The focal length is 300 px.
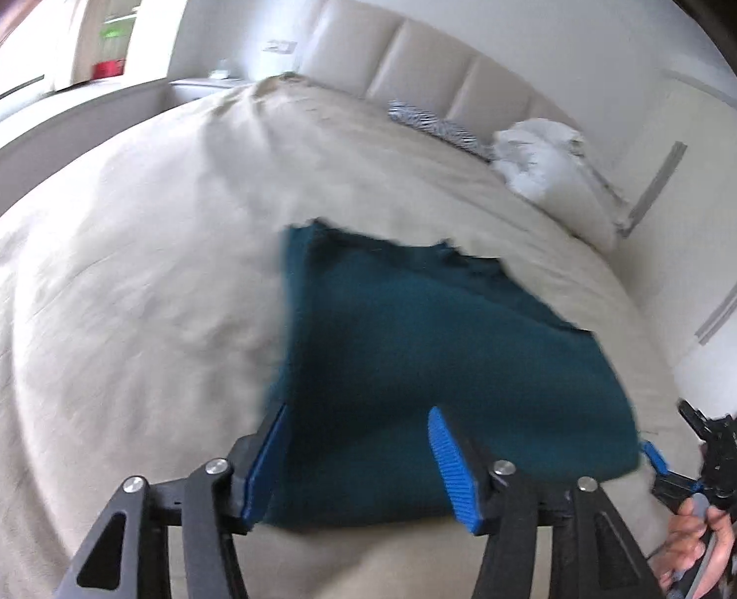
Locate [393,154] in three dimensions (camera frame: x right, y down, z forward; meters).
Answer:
(0.060, -0.347, 0.671)

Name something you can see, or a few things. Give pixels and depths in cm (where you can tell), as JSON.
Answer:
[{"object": "zebra-print pillow", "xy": [432, 123], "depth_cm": 129.0}, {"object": "bed", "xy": [111, 303], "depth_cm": 15.4}, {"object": "white duvet", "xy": [551, 170], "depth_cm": 96.0}, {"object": "dark green garment", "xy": [422, 363], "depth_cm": 21.4}, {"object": "headboard", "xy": [437, 61]}]

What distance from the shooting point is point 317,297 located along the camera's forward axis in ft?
0.705

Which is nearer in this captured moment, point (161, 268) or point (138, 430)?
point (138, 430)

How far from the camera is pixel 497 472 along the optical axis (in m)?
0.067

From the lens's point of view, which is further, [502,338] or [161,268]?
[502,338]

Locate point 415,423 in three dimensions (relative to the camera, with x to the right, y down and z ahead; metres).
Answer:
(0.030, 0.078, 0.181)

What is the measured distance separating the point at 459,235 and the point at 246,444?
17.61 inches

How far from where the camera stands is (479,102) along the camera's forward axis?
55.12 inches

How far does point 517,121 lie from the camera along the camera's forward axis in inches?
56.65

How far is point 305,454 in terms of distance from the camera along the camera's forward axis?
5.56 inches

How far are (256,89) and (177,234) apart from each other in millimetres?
876

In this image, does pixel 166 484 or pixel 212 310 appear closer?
pixel 166 484

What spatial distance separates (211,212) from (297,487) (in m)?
0.252

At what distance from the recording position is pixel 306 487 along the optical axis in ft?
0.422

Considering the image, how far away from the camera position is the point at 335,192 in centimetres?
38.9

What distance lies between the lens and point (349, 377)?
0.181 meters

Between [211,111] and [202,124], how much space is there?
122 millimetres
